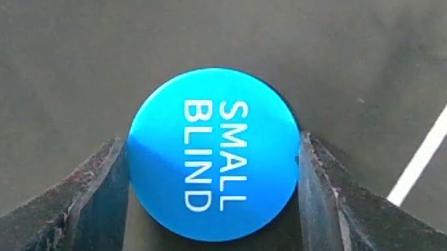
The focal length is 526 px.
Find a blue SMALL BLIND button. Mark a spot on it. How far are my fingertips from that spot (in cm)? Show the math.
Where the fingertips would meet: at (215, 151), depth ≈ 14.9 cm
Blue SMALL BLIND button: at (210, 146), depth ≈ 14.3 cm
Ahead = object depth - fingertip depth = 14.3 - 14.9 = -0.6 cm
Right of the fingertips ≈ -0.1 cm
Down from the fingertips ≈ -0.2 cm
Distance = √(ahead² + right² + down²) = √((-0.6)² + (-0.1)² + (-0.2)²) = 0.6 cm
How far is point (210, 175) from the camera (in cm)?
14.4
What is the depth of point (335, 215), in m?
0.091
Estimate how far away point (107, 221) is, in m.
0.111
